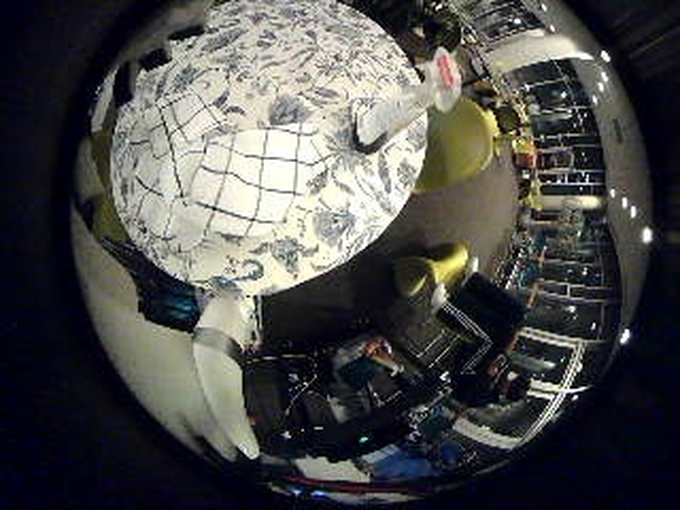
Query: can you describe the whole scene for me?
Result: a round fisheye view looks onto a table covered in a white cloth with a dark floral print, with a white and black checked cloth lying on top. yellow-green chairs stand nearby on a dark floor, and there's a jumble of dark equipment and cables toward the bottom. along the right side are large framed windows or glass panels and a row of bright ceiling lights.
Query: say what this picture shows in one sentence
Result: a fisheye view of a table with a floral cloth and a checked cloth on it, with pale gripper fingers at the edges and a cluttered room behind.
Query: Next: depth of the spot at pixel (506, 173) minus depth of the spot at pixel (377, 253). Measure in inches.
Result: 58.8
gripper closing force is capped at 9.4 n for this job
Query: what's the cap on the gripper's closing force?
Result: 9.4 n
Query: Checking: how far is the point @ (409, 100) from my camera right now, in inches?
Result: 7.5
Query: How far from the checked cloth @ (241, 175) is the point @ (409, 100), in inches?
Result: 10.3
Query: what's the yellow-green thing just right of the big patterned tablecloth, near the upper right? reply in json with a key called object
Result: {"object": "chair"}
